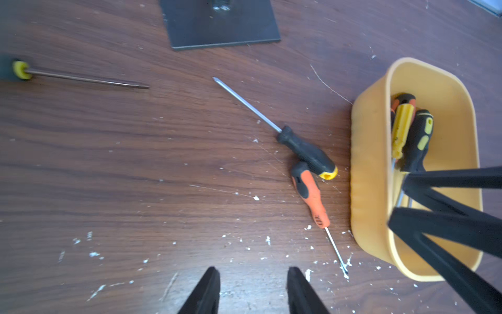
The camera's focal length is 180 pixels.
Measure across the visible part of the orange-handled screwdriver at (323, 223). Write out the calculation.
Actual span ≈ 15.9 cm
Endpoints: (296, 164), (346, 274)
Span in pixels = √((346 − 296)² + (274 − 164)²) = 121 px
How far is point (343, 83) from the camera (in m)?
0.272
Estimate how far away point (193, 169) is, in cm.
19.8
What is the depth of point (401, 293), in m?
0.265
